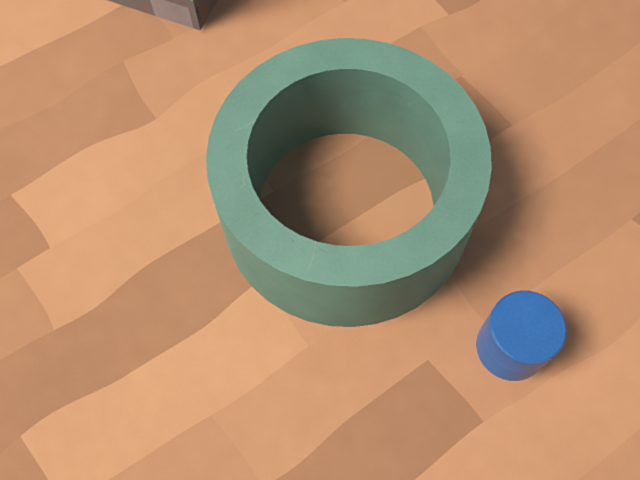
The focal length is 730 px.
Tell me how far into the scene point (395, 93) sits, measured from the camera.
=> Approx. 29.4 centimetres.
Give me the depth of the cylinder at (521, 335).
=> Approx. 26.3 centimetres.
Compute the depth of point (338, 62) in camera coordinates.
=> Approx. 29.0 centimetres.
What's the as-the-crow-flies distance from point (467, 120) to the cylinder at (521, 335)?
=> Approx. 8.3 centimetres.
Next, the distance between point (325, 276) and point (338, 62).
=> Approx. 9.1 centimetres.
